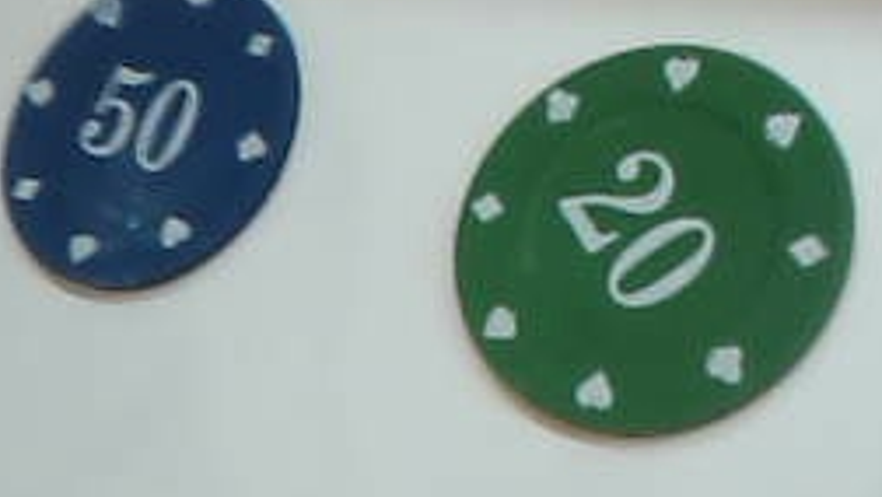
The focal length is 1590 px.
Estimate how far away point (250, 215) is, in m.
0.166
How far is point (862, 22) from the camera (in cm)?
14.6
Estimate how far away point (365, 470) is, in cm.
15.1
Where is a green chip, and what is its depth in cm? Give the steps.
Pixel: (656, 222)
Edges: (460, 239), (852, 239)
Size in the image = 852 - 460 = 392 px
Real size ≈ 3.8 cm
Distance from the camera = focal length * real size / size in the image = 1590 * 3.8 / 392 = 15.4 cm
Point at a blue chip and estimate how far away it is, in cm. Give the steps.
Pixel: (152, 131)
Edges: (32, 252), (272, 12)
Size in the image = sqrt((272 - 32)^2 + (252 - 12)^2) = 339 px
Real size ≈ 3.8 cm
Distance from the camera = focal length * real size / size in the image = 1590 * 3.8 / 339 = 17.8 cm
